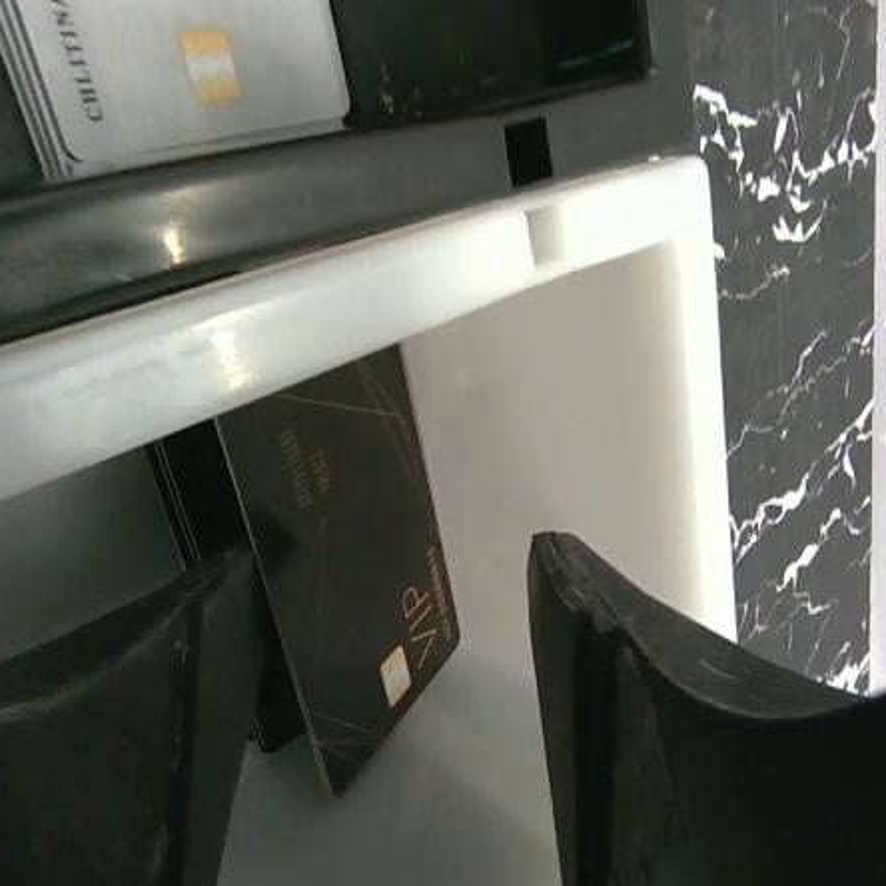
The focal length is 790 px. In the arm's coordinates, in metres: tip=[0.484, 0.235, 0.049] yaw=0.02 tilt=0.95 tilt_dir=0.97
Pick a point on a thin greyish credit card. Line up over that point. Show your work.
Thin greyish credit card: pixel (136, 66)
Going straight down, the gripper lands at: (357, 528)
Offset right in the image ≈ -0.040 m
Offset up in the image ≈ 0.081 m
Image right, in the arm's axes = (cos(yaw), sin(yaw)) = (cos(0.02), sin(0.02)) = (1.000, 0.020)
Image up, in the arm's axes = (-sin(yaw), cos(yaw)) = (-0.020, 1.000)
Move = offset right * image right + offset up * image up = -0.040 * (1.000, 0.020) + 0.081 * (-0.020, 1.000) = (-0.042, 0.080) m
Target = tip + move = (0.484, 0.235) + (-0.042, 0.080) = (0.442, 0.315) m
Length of the move = sqrt((-0.042)^2 + 0.080^2) = 0.090 m
Lined up to begin with (within 0.02 m)? 0.090 >= 0.02, so no
